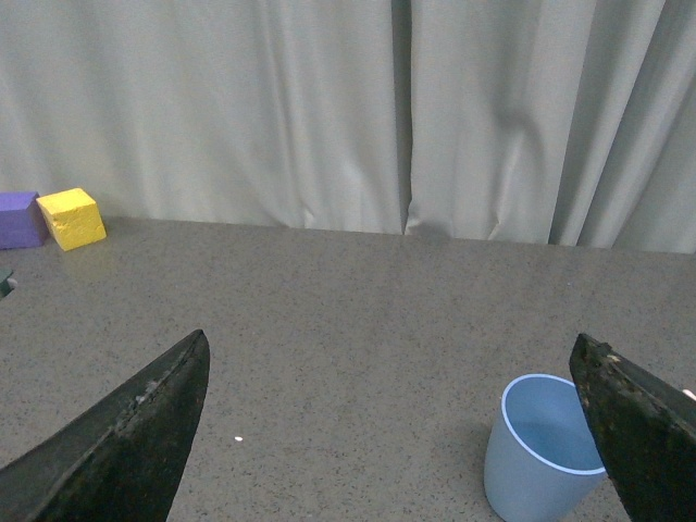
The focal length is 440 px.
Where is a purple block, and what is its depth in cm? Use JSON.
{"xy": [19, 221], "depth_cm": 58.6}
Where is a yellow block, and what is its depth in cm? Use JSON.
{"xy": [72, 219], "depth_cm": 59.5}
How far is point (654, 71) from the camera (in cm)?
56.7
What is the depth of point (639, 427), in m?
0.076
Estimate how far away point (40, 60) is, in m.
0.560
